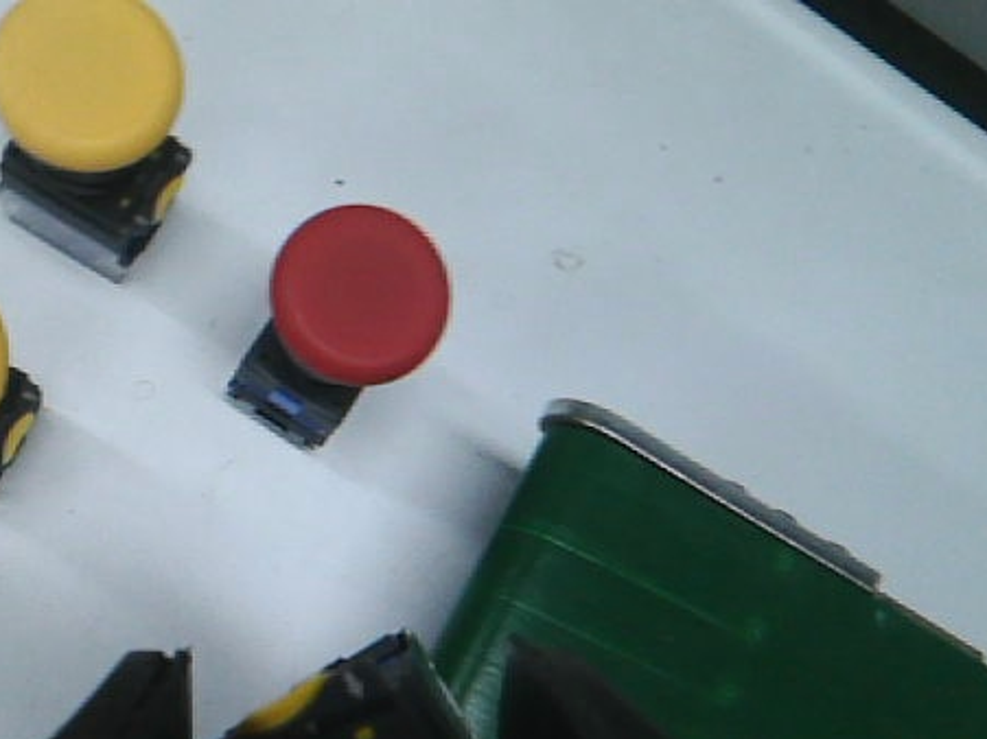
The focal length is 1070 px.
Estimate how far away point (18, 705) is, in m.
0.265
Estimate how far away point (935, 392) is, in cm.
33.3
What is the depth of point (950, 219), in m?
0.343
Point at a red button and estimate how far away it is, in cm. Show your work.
Location: (357, 294)
Endpoints: (361, 206), (361, 385)
Span in the image = 385 − 206 = 179 px
True span ≈ 3.8 cm
Depth = focal length × true span ÷ span in the image = 1070 × 3.8 ÷ 179 = 22.7 cm
